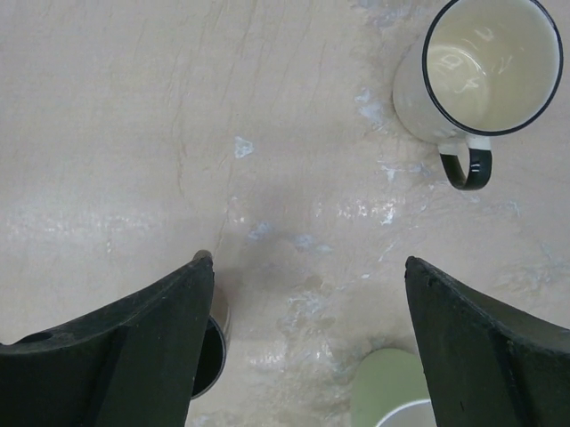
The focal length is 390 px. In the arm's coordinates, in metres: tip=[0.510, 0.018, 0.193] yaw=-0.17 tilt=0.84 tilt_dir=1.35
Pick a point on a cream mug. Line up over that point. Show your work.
Cream mug: at (478, 73)
Where the gripper would land: (298, 256)
Offset right in the image ≈ 0.145 m
Offset up in the image ≈ 0.148 m
Image right, in the arm's axes = (cos(yaw), sin(yaw)) = (cos(-0.17), sin(-0.17)) = (0.986, -0.169)
Image up, in the arm's axes = (-sin(yaw), cos(yaw)) = (0.169, 0.986)
Move = offset right · image right + offset up · image up = 0.145 · (0.986, -0.169) + 0.148 · (0.169, 0.986) = (0.168, 0.121) m
Target = tip + move = (0.510, 0.018) + (0.168, 0.121) = (0.678, 0.139) m
Length of the move = √(0.168² + 0.121²) = 0.207 m
Lined up to begin with (within 0.02 m)? 0.207 ≥ 0.02, so no
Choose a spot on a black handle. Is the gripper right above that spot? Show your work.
Black handle: at (468, 182)
Where the gripper would land: (298, 256)
Offset right in the image ≈ 0.111 m
Offset up in the image ≈ 0.052 m
Image right, in the arm's axes = (cos(yaw), sin(yaw)) = (cos(-0.17), sin(-0.17)) = (0.986, -0.169)
Image up, in the arm's axes = (-sin(yaw), cos(yaw)) = (0.169, 0.986)
Move = offset right · image right + offset up · image up = 0.111 · (0.986, -0.169) + 0.052 · (0.169, 0.986) = (0.118, 0.033) m
Target = tip + move = (0.510, 0.018) + (0.118, 0.033) = (0.628, 0.051) m
Length of the move = √(0.118² + 0.033²) = 0.123 m
Lined up (within 0.02 m)? 0.123 ≥ 0.02, so no
